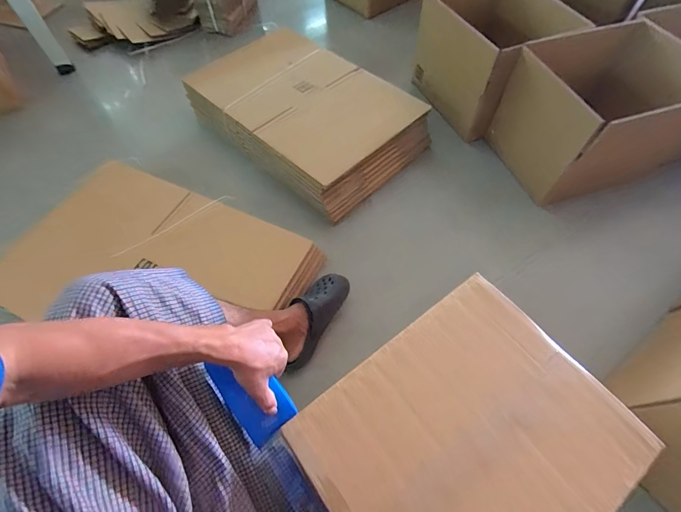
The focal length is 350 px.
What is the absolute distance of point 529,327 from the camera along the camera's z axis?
532 mm

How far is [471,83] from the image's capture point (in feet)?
3.874

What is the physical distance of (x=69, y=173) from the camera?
132.4 centimetres

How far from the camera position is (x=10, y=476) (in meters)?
0.359

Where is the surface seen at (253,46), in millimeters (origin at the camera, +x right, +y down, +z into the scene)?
(-305, -737, 1232)

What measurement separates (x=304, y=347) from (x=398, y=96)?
2.973 ft

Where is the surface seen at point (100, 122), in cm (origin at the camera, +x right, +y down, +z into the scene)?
(-85.6, -47.5, 125.0)

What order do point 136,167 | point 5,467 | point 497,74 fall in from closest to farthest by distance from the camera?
point 5,467, point 497,74, point 136,167

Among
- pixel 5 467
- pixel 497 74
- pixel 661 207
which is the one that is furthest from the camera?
pixel 661 207

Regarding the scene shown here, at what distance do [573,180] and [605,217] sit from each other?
52.5 centimetres

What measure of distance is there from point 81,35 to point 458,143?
1.405 meters

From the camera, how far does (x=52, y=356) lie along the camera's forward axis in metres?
0.321

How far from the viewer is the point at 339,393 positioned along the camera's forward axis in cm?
50.6

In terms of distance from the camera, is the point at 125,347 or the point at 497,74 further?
the point at 497,74

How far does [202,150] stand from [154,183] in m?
0.216

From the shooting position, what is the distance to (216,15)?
1387mm

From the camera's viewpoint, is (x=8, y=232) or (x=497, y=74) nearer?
(x=497, y=74)

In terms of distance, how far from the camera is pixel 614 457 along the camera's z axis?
448 millimetres

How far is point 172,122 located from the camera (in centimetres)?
121.2

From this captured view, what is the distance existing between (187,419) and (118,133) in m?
1.188

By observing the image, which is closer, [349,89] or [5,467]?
[5,467]

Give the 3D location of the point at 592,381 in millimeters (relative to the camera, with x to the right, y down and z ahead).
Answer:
(357, 177, 497)

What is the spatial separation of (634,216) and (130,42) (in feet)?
6.575
